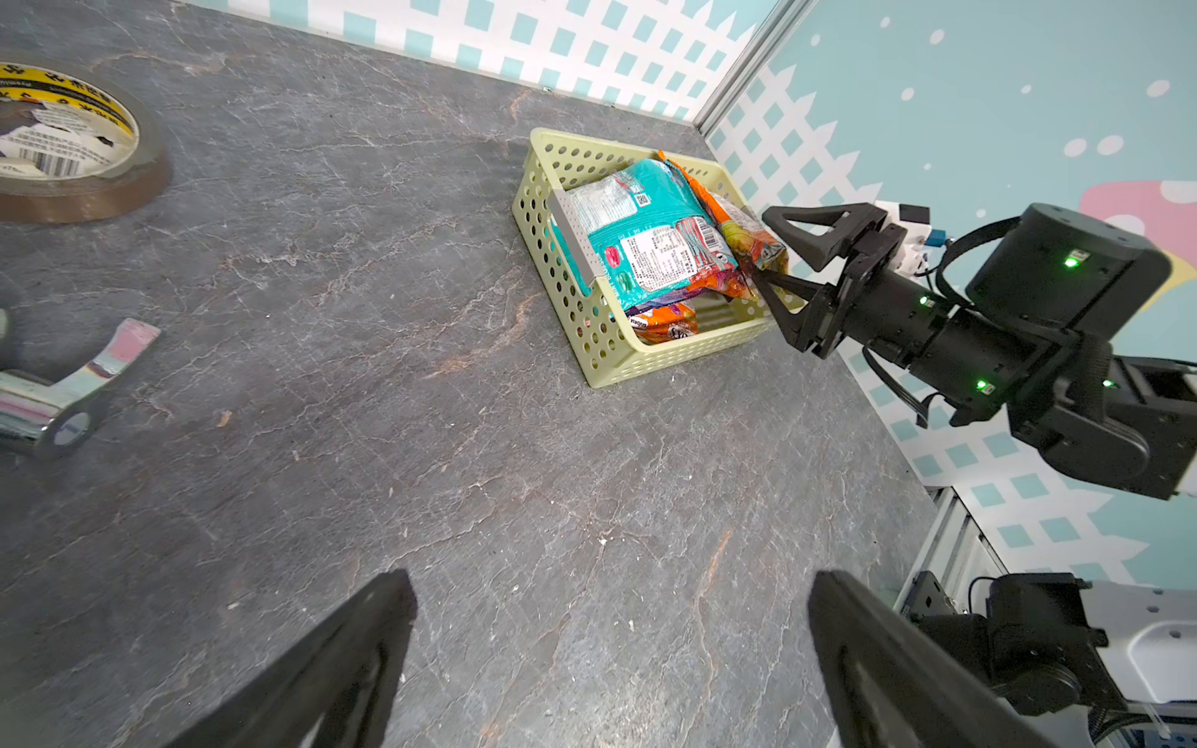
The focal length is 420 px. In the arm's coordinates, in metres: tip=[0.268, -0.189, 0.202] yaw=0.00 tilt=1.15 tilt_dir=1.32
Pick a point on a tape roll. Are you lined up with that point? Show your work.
Tape roll: pixel (110, 177)
Going straight down, the gripper lands at: (433, 645)
Gap right in the image ≈ -0.225 m
Gap up in the image ≈ 0.197 m
Image right, in the arm's axes = (cos(yaw), sin(yaw)) = (cos(0.00), sin(0.00)) = (1.000, 0.000)
Image up, in the arm's axes = (-sin(yaw), cos(yaw)) = (0.000, 1.000)
Move = gap right × image right + gap up × image up = -0.225 × (1.000, 0.000) + 0.197 × (0.000, 1.000) = (-0.225, 0.197) m
Goal = tip + move = (0.268, -0.189) + (-0.225, 0.197) = (0.043, 0.008) m
Length of the move = √((-0.225)² + 0.197²) = 0.299 m
Lined up (within 0.02 m)? 0.299 ≥ 0.02, so no
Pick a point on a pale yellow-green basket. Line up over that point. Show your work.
Pale yellow-green basket: pixel (567, 162)
Going straight down, the gripper lands at: (433, 645)
Gap right in the image ≈ 0.027 m
Gap up in the image ≈ 0.362 m
Image right, in the arm's axes = (cos(yaw), sin(yaw)) = (cos(0.00), sin(0.00)) = (1.000, 0.000)
Image up, in the arm's axes = (-sin(yaw), cos(yaw)) = (0.000, 1.000)
Move = gap right × image right + gap up × image up = 0.027 × (1.000, 0.000) + 0.362 × (0.000, 1.000) = (0.027, 0.362) m
Goal = tip + move = (0.268, -0.189) + (0.027, 0.362) = (0.295, 0.173) m
Length of the move = √(0.027² + 0.362²) = 0.363 m
Lined up before moving (within 0.02 m)? 0.363 ≥ 0.02, so no
